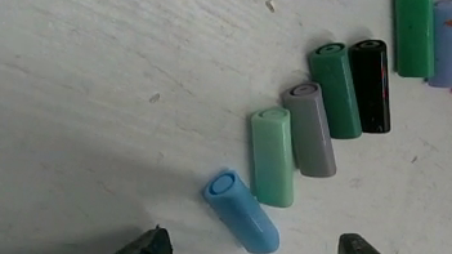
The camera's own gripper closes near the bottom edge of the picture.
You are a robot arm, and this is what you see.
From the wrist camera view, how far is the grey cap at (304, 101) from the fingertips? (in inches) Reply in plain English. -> About 1.8 in.
